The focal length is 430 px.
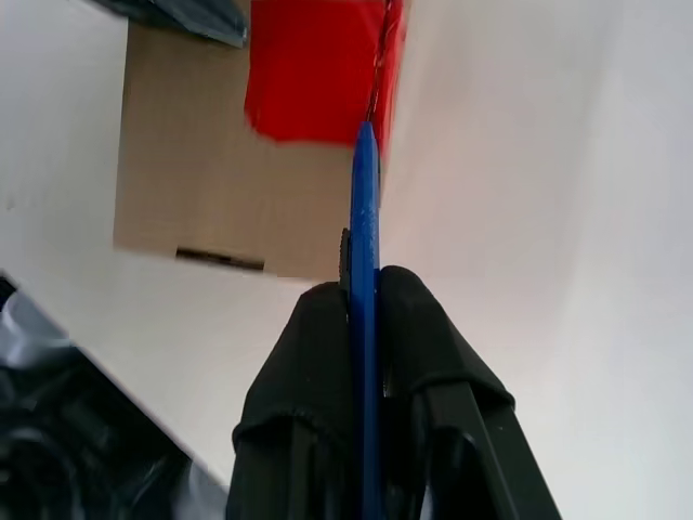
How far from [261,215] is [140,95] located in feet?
0.172

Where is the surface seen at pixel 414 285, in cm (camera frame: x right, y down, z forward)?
(1.4, 0.5, 8.0)

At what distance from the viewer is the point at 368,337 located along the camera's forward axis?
0.239 ft

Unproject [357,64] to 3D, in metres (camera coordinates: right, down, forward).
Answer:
(0.006, -0.055, 0.120)

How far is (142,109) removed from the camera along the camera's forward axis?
0.130 m

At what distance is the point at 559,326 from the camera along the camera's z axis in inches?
7.74

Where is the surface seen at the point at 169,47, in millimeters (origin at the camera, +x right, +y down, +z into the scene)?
(-49, -61, 124)

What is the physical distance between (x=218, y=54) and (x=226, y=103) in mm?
13

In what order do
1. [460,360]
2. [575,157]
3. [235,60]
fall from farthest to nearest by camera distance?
1. [575,157]
2. [235,60]
3. [460,360]

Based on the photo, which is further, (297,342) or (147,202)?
(147,202)

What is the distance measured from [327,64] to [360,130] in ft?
0.100

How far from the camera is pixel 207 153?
0.129 meters

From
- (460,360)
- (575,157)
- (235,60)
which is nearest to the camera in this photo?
(460,360)

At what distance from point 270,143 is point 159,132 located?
35 millimetres

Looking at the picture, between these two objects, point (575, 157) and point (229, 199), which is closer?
point (229, 199)

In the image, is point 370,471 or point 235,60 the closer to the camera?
point 370,471

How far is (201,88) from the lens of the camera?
0.125m

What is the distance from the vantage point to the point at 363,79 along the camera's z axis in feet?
0.395

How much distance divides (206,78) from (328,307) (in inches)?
3.40

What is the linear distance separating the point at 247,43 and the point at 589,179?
156 mm

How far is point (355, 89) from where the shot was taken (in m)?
0.121

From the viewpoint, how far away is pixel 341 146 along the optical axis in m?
0.123

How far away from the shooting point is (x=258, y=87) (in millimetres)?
123
